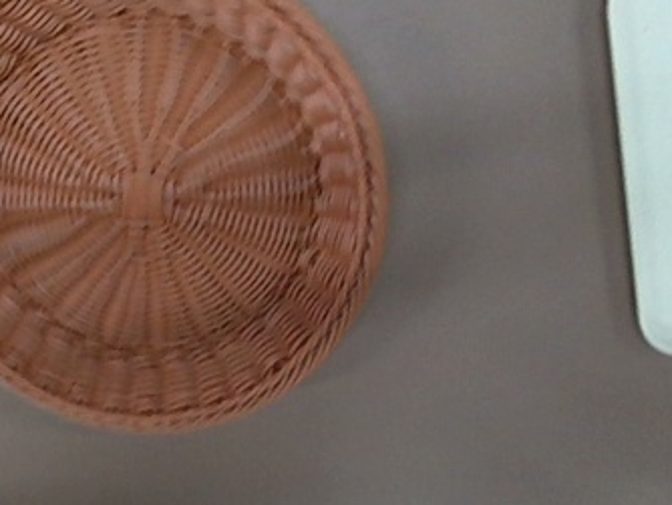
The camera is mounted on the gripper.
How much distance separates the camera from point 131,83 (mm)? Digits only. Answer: 474
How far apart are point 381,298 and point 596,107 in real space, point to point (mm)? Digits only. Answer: 179
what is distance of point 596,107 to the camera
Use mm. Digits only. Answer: 518
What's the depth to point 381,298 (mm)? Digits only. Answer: 541
